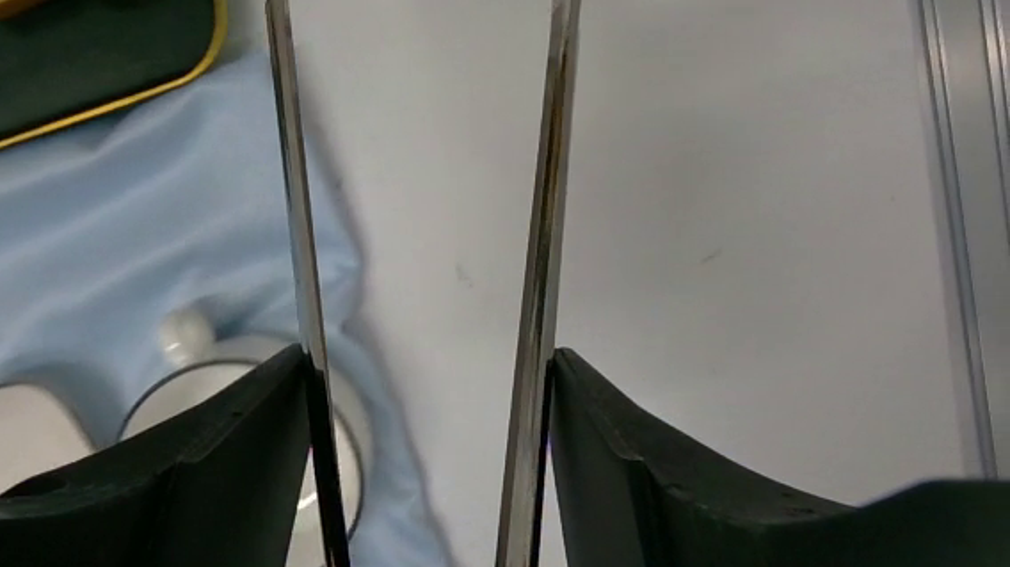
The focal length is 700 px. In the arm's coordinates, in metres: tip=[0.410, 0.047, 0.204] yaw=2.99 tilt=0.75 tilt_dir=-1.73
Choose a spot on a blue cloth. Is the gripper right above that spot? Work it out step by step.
Blue cloth: at (36, 260)
Spot straight below the gripper: (443, 267)
Offset right in the image ≈ -0.185 m
Offset up in the image ≈ 0.004 m
Image right, in the arm's axes = (cos(yaw), sin(yaw)) = (cos(2.99), sin(2.99)) = (-0.989, 0.151)
Image up, in the arm's axes = (-sin(yaw), cos(yaw)) = (-0.151, -0.989)
Move = offset right * image right + offset up * image up = -0.185 * (-0.989, 0.151) + 0.004 * (-0.151, -0.989) = (0.182, -0.032) m
New position = tip + move = (0.410, 0.047) + (0.182, -0.032) = (0.592, 0.015) m
Distance to move = sqrt(0.182^2 + (-0.032)^2) = 0.185 m
Lined up (within 0.02 m)? 0.185 >= 0.02, so no
